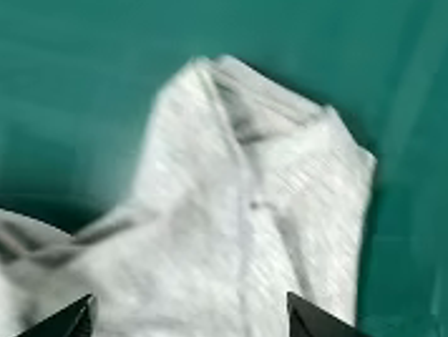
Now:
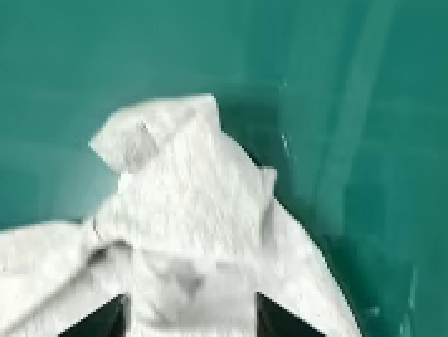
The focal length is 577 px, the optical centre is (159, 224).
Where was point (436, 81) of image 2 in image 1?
out of view
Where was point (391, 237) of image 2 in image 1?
out of view
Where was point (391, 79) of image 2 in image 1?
out of view
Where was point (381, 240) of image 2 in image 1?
out of view
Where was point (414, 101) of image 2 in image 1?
out of view
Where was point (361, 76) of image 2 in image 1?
out of view
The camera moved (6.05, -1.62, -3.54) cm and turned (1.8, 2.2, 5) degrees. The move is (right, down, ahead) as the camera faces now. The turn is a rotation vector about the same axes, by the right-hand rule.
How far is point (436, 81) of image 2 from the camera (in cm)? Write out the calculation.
Match in image 1: out of view, so can't triangulate
Estimated depth: about 27.7 cm
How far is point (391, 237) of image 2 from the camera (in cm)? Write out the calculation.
Match in image 1: out of view, so can't triangulate
Estimated depth: about 28.5 cm
